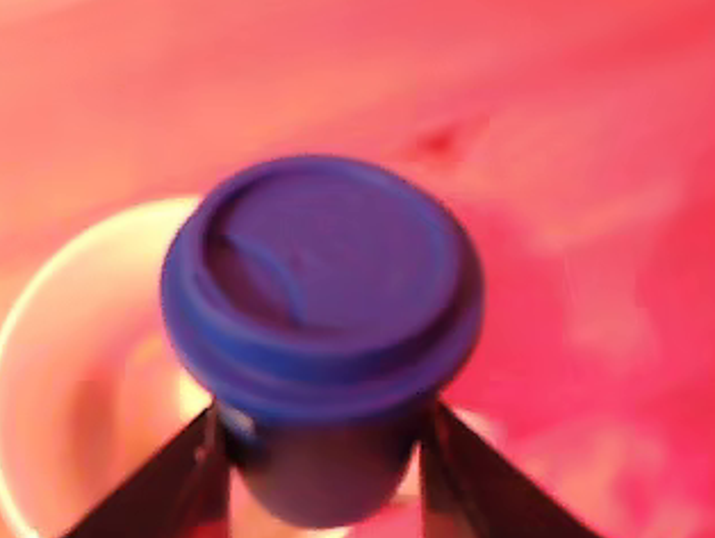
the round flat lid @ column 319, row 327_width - 3 cm
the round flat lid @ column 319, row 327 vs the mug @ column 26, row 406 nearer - the round flat lid
